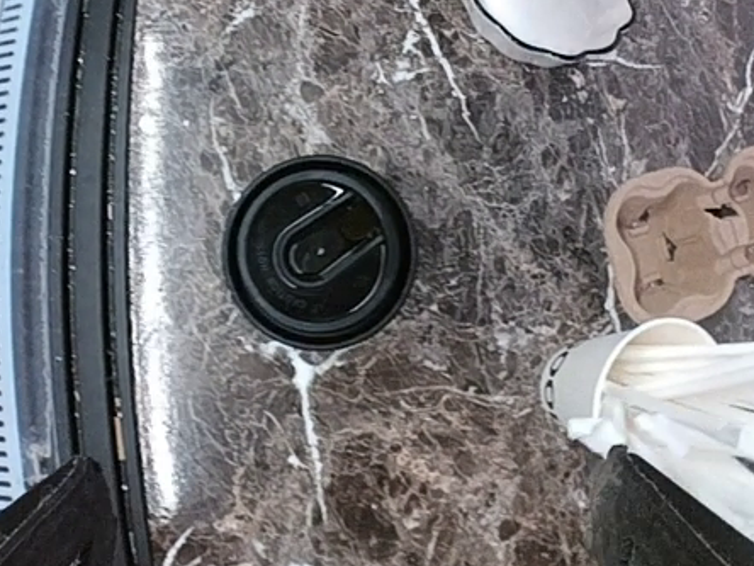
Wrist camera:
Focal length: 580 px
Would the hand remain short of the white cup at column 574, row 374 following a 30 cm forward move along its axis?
Nope.
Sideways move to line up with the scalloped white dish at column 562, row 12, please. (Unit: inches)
Looks like 6.3 in to the right.
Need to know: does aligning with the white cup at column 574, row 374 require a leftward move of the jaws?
Nope.
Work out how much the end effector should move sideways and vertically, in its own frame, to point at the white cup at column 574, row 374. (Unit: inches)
It's 4.9 in to the right and 5.1 in down in the gripper's frame.
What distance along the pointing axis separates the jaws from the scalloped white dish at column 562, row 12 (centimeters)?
The scalloped white dish at column 562, row 12: 37.2 cm.
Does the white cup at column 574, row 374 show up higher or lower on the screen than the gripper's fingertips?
In the picture, the white cup at column 574, row 374 appears higher than the gripper's fingertips.
